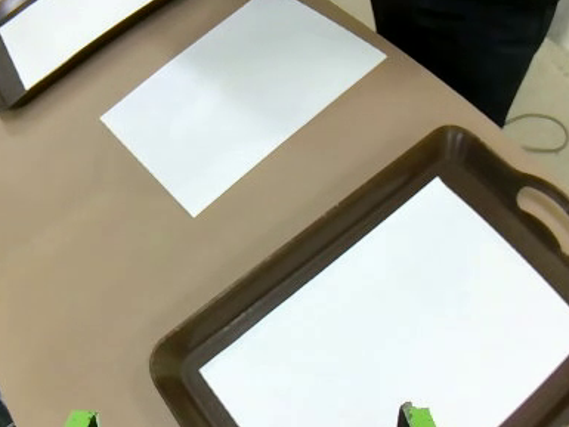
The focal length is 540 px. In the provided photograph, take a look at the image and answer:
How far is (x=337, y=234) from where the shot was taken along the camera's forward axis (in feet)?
1.66

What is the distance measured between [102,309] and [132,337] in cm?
4.9

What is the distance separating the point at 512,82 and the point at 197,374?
0.70m

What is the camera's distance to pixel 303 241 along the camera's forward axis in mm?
495

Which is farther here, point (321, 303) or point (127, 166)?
point (127, 166)

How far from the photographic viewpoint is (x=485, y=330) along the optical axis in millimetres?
447

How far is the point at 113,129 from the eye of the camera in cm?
63.5

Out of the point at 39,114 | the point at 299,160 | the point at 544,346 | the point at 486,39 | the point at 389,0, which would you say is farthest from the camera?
the point at 389,0

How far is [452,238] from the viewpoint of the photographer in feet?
1.61

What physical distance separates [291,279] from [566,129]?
1.43 m

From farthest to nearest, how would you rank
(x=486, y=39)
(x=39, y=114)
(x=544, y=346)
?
(x=486, y=39) → (x=39, y=114) → (x=544, y=346)

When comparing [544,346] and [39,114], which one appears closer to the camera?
[544,346]

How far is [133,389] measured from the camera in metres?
0.48

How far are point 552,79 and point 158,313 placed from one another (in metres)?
1.64

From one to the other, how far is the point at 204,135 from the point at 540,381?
43.6 cm

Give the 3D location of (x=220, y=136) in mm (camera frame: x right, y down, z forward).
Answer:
(-71, -87, 598)

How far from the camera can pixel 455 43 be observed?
766 mm

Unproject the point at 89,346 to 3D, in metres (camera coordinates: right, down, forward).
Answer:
(-0.200, 0.135, 0.510)

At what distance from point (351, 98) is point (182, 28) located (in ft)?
0.88

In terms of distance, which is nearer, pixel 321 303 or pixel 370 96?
pixel 321 303

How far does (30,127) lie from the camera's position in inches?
26.30

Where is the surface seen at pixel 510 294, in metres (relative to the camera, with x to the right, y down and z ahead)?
(0.208, 0.071, 0.457)

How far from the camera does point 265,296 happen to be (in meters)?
0.49
